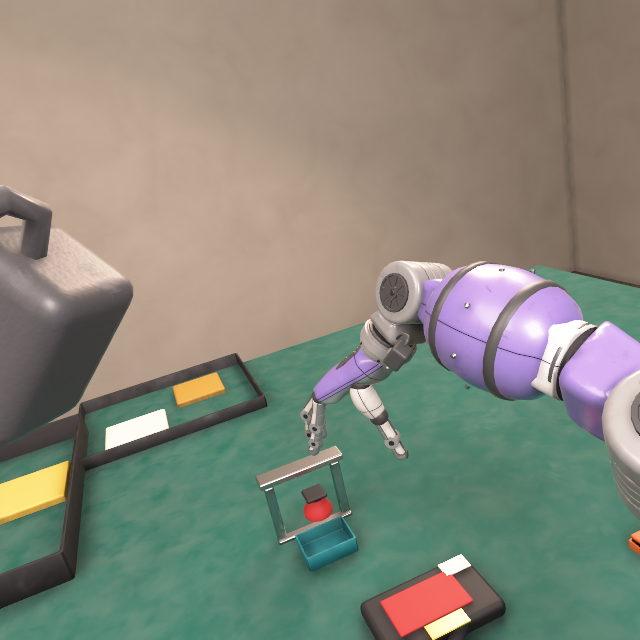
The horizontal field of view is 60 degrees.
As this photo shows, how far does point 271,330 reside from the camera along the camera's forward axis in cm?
325.4

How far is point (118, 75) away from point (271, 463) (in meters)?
2.35

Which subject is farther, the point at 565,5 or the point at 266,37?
the point at 565,5

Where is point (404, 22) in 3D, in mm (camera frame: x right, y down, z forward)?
(467, -1643, 3065)

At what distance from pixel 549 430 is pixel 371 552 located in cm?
39.1

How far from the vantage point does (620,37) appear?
305.1 cm

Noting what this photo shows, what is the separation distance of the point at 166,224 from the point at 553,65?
2.56 meters

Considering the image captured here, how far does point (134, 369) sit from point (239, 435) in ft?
6.79

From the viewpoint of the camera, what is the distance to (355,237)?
3286 millimetres

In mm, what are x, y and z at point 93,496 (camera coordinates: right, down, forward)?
(-428, 334, 1049)

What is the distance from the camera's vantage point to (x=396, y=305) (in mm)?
572

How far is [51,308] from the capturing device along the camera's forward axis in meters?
0.07

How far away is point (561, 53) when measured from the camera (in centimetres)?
344.4

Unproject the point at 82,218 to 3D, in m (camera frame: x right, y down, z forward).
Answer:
(-1.184, -0.506, 2.765)

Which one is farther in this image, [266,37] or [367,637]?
[266,37]

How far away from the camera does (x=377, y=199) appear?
3273mm

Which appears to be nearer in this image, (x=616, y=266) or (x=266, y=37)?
(x=266, y=37)

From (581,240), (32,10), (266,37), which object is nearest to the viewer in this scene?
(32,10)

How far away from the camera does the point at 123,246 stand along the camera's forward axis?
9.391ft

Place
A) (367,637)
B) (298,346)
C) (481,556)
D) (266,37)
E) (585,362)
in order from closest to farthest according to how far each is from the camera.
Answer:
(585,362) < (367,637) < (481,556) < (298,346) < (266,37)

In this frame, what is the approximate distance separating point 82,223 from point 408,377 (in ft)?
7.06

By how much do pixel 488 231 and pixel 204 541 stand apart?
3143mm

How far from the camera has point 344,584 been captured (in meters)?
0.73
